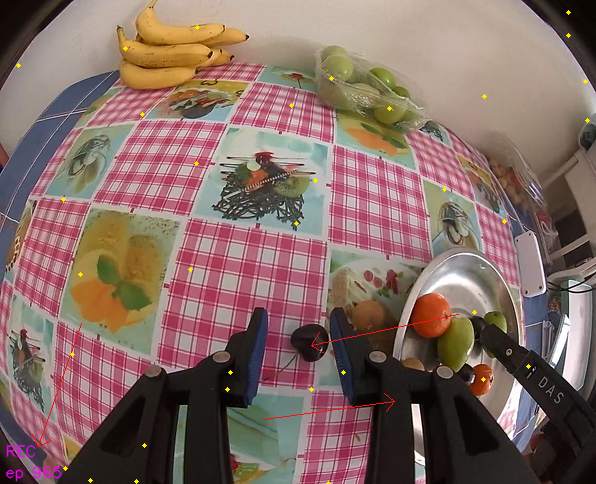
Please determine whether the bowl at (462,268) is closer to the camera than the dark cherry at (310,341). No.
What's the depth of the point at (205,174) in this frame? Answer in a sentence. Looking through the camera, the point at (205,174) is about 19.7 cm away.
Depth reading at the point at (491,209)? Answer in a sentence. In camera coordinates, the point at (491,209) has a depth of 28.6 cm.
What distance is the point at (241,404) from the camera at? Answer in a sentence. Seen from the camera, the point at (241,404) lies at a depth of 6.5 cm.
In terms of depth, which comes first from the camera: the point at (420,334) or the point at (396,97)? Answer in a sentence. In the depth comparison of the point at (420,334) and the point at (396,97), the closer one is the point at (420,334).
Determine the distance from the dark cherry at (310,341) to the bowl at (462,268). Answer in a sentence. The vector from the dark cherry at (310,341) to the bowl at (462,268) has a length of 18.8 cm.
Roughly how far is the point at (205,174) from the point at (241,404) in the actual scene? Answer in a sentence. The real-world distance between the point at (205,174) and the point at (241,404) is approximately 19.7 cm.
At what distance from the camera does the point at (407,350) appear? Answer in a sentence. The range from the camera to the point at (407,350) is 17.8 cm.
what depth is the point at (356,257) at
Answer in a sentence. The range from the camera to the point at (356,257) is 19.9 cm.
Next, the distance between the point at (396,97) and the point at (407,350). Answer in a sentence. The distance of the point at (396,97) from the point at (407,350) is about 31.3 cm.
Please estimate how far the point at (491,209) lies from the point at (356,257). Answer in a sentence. Between the point at (491,209) and the point at (356,257), the distance is 31.1 cm.
